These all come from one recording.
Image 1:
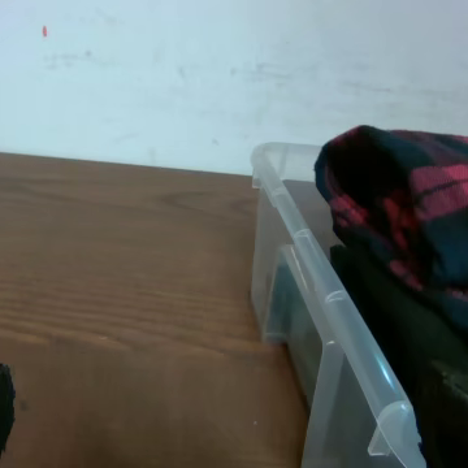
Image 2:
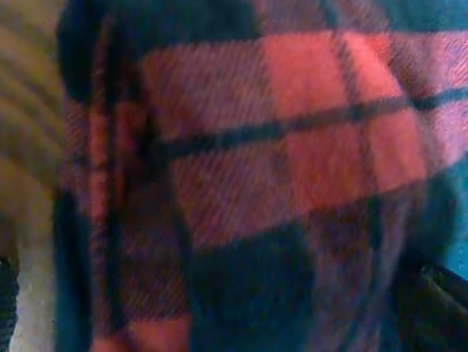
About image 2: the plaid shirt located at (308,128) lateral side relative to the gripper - Right.
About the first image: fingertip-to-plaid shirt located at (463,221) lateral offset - 0.118 m right.
